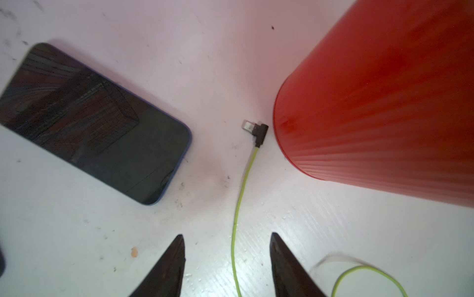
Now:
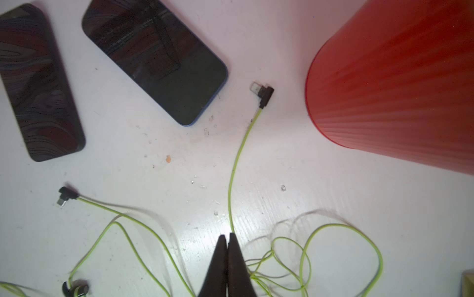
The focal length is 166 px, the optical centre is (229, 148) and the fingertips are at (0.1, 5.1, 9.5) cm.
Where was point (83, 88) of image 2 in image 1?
[1, 190]
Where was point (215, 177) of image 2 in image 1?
[200, 257]
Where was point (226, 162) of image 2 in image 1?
[210, 235]
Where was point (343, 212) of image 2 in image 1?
[350, 251]
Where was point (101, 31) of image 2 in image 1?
[23, 116]
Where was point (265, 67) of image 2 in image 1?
[228, 116]
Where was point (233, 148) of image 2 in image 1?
[214, 214]
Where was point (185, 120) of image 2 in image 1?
[149, 198]
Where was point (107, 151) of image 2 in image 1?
[42, 267]
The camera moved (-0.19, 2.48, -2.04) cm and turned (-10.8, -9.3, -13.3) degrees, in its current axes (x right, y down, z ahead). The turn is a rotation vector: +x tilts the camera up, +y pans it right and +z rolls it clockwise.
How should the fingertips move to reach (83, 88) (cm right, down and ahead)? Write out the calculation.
Same point in image 1: (1, 190)
Lens distortion: small, but non-square pixels can throw off triangulation
Depth ≈ 18.8 cm
Right of the camera ≈ -16.4 cm
Down from the camera ≈ -6.3 cm
From the fingertips = (right, down, depth) - fingertips = (-16.4, -6.3, 18.8) - (0.1, 5.1, 9.5) = (-16.5, -11.4, 9.3) cm
Between the fingers? no
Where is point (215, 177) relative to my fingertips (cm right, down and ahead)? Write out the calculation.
Same point in image 1: (200, 257)
Lens distortion: small, but non-square pixels can throw off triangulation
Depth ≈ 18.2 cm
Right of the camera ≈ -1.5 cm
Down from the camera ≈ 3.0 cm
From the fingertips = (right, down, depth) - fingertips = (-1.5, 3.0, 18.2) - (0.1, 5.1, 9.5) = (-1.6, -2.1, 8.7) cm
Between the fingers? no
